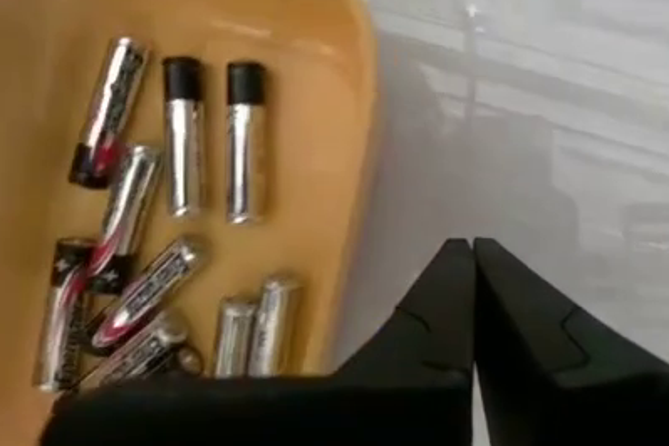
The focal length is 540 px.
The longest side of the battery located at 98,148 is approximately 41 mm.
